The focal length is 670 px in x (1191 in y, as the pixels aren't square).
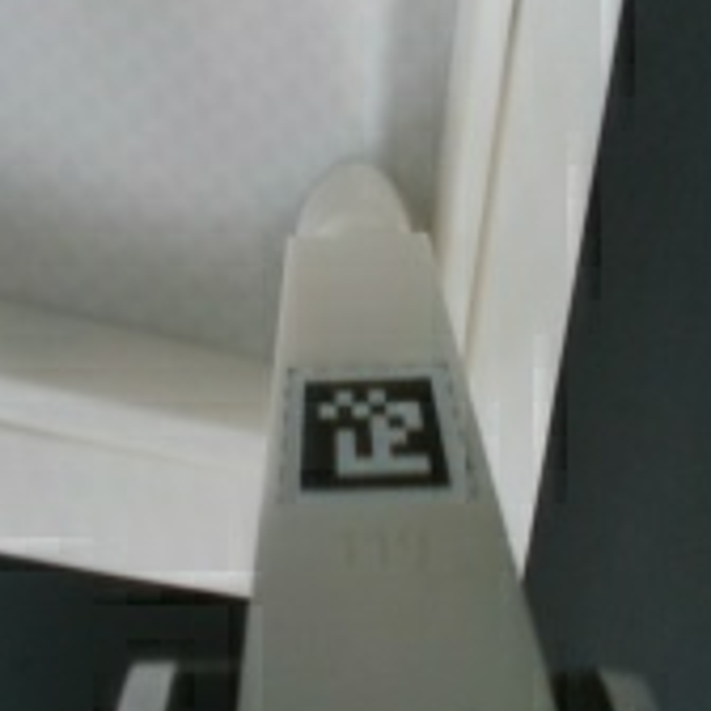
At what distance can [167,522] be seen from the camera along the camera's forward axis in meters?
0.166

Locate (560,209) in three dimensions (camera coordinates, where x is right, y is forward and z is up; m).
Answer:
(0.046, 0.150, 0.018)

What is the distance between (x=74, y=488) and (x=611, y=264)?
14.5 centimetres

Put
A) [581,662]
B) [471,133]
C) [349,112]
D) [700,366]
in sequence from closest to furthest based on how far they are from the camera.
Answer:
[471,133]
[349,112]
[700,366]
[581,662]

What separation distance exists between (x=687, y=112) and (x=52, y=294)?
0.557 ft

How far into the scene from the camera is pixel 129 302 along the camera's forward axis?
0.180 metres

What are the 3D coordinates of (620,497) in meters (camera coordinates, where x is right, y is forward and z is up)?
(0.079, 0.203, -0.024)

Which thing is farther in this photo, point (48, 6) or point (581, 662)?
point (581, 662)

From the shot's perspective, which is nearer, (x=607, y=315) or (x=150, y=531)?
(x=150, y=531)

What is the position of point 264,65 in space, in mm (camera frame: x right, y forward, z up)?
(-23, 168, 41)

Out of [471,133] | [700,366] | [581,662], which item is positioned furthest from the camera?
[581,662]

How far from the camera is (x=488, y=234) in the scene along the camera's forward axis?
0.152m

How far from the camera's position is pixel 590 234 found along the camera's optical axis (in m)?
0.184

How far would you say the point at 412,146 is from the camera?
0.174 meters

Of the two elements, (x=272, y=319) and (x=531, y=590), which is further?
(x=531, y=590)

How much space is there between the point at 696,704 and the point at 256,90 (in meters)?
0.179

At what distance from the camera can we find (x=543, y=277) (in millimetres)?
154

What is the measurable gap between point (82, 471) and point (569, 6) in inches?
5.00

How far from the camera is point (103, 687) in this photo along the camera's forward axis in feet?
0.688

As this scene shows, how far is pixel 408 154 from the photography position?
174 mm

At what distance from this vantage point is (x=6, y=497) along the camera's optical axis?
0.533 ft

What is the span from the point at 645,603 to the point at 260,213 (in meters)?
0.138

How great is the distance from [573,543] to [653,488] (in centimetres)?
2.5
